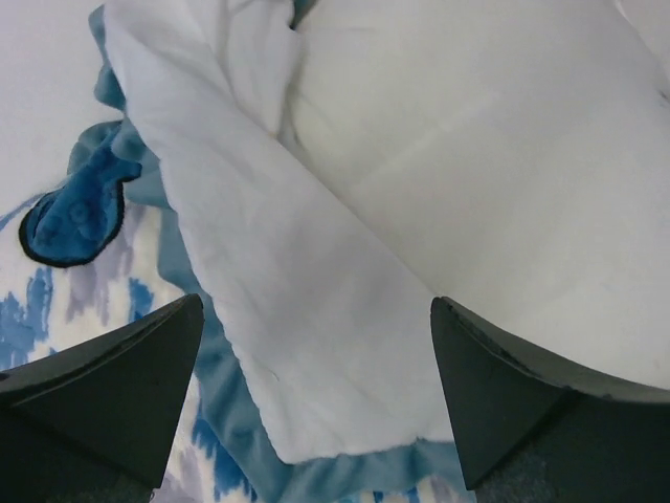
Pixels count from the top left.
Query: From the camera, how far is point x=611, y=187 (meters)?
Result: 0.249 m
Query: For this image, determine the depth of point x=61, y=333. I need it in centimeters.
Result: 27.3 cm
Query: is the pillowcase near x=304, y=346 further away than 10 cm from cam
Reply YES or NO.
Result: YES
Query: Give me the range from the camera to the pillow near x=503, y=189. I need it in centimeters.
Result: 25.2 cm
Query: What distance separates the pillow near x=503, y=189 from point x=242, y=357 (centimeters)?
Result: 18.9 cm
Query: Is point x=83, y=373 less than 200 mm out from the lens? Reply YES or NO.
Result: YES
